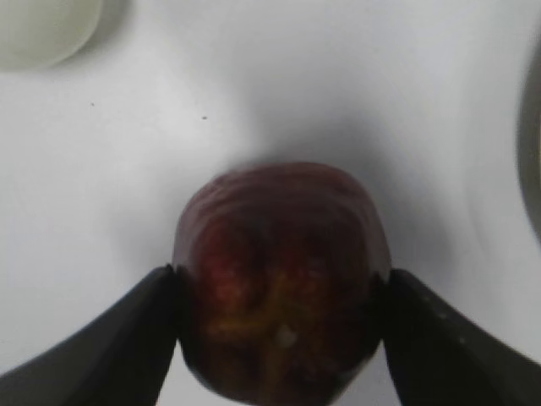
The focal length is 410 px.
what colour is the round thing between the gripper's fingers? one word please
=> red
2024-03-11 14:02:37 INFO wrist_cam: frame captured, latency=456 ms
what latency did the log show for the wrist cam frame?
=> 456 ms
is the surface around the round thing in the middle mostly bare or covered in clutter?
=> it's mostly bare, with just a few small dark specks.
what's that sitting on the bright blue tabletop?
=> the surface is white, not blue
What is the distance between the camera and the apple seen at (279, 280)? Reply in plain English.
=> Depth: 3.7 inches.
